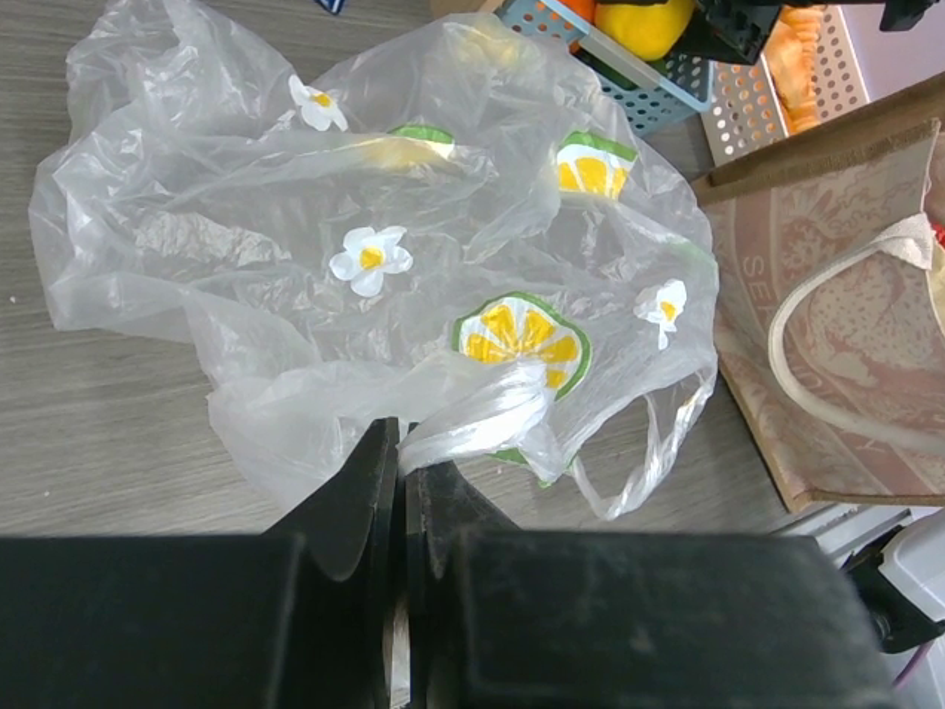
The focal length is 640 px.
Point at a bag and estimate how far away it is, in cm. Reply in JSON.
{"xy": [407, 234], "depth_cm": 29.8}
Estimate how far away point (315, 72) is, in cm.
47.5
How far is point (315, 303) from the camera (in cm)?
28.0
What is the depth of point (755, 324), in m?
0.545
